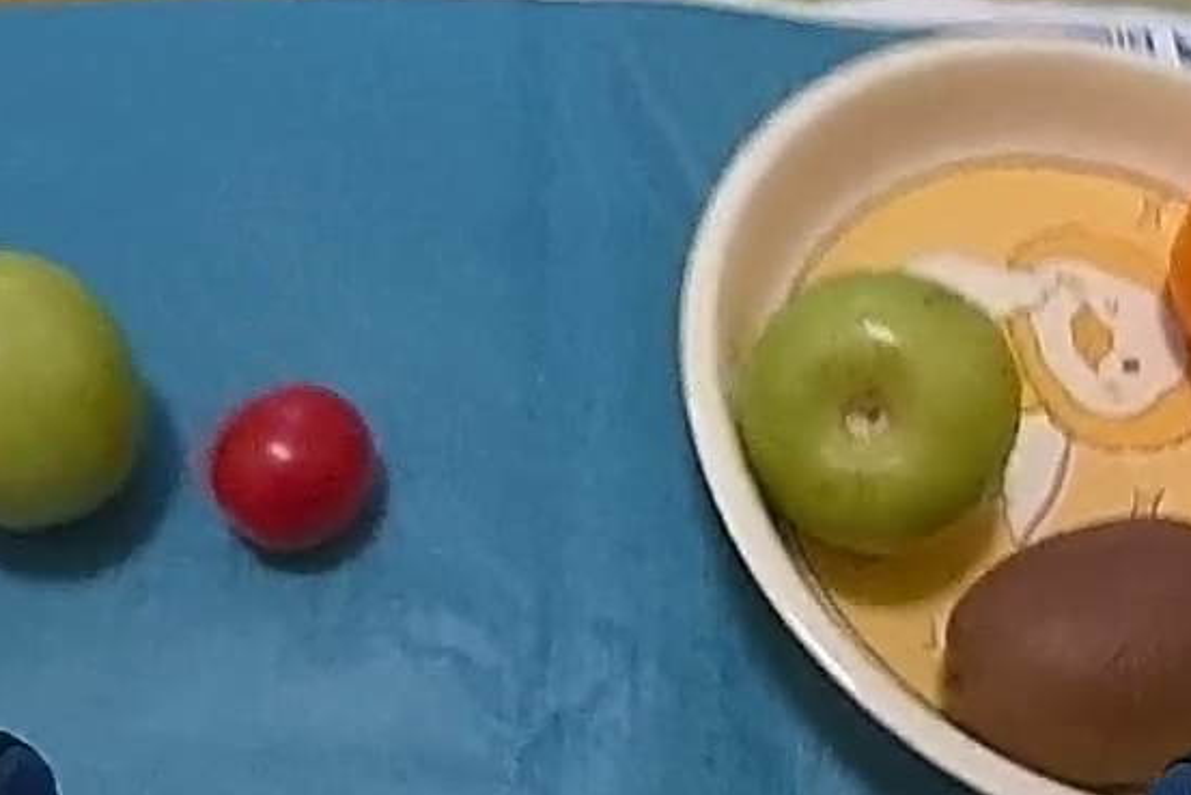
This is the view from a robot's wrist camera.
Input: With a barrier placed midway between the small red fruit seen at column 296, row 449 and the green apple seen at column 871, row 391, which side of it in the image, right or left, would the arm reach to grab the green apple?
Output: Right
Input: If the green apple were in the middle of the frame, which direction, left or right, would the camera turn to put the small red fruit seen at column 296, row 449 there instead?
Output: Left
